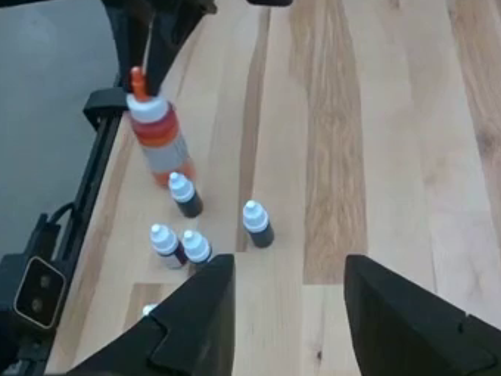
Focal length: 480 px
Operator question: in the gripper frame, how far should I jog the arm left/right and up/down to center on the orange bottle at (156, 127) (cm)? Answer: You'd move 7.5 cm to the left and 2.4 cm down.
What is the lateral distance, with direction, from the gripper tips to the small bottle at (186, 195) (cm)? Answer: My estimate is 5.6 cm to the left.
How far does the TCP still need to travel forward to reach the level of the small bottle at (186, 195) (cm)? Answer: The small bottle at (186, 195): 25.0 cm.
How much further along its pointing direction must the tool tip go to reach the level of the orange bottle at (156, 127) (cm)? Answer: The orange bottle at (156, 127) is 24.6 cm ahead.
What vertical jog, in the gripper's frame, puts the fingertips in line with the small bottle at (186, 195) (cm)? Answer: The up/down move of the end effector in its own frame that lines it up with the small bottle at (186, 195) is 7.8 cm down.
